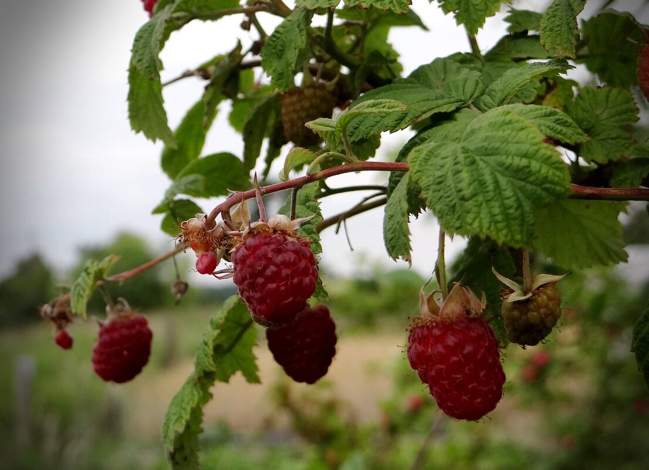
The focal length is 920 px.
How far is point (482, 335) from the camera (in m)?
0.20
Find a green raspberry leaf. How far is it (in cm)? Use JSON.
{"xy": [490, 177], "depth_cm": 17.2}
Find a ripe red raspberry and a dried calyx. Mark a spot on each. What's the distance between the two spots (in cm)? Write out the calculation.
Ripe red raspberry: pixel (457, 354), depth ≈ 19.8 cm
Dried calyx: pixel (449, 306), depth ≈ 20.5 cm
Difference in the image plane ≈ 1.0 cm
Depth difference = 20.5 - 19.8 = 0.7 cm
Total distance = √(difference in the image plane² + depth difference²) = √(1.0² + 0.7²) = 1.2 cm
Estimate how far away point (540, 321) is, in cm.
19.5
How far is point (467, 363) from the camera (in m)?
0.20
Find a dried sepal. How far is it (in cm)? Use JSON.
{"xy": [520, 289], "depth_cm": 20.1}
